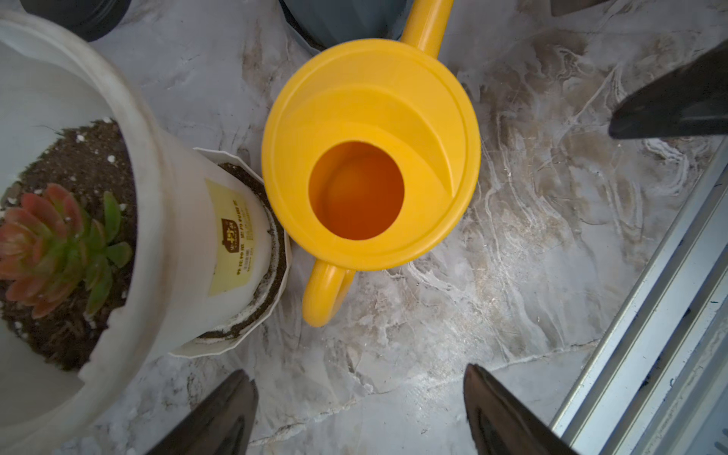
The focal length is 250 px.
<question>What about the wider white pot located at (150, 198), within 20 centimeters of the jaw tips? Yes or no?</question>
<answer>Yes</answer>
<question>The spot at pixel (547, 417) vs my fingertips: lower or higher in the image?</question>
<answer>Lower</answer>
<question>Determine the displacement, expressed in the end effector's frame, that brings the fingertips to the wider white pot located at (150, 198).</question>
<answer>7.3 centimeters left / 5.9 centimeters up / 2.3 centimeters forward</answer>
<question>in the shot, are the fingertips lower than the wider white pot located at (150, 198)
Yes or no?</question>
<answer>Yes</answer>
